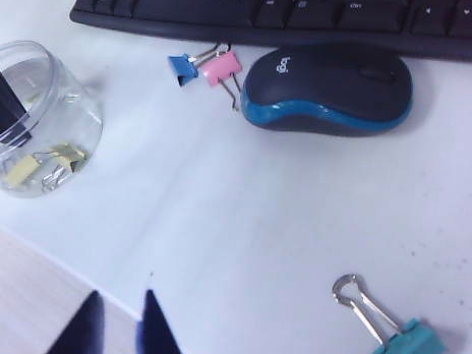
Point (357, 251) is 0 millimeters above the table.
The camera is 247 millimeters above the table.
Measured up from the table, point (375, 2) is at 24 millimeters.
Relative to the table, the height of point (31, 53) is 62 millimeters.
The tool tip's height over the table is 160 millimeters.
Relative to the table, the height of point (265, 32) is 17 millimeters.
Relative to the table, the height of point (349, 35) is 20 millimeters.
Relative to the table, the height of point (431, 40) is 17 millimeters.
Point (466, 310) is 0 millimeters above the table.
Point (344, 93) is 29 millimeters above the table.
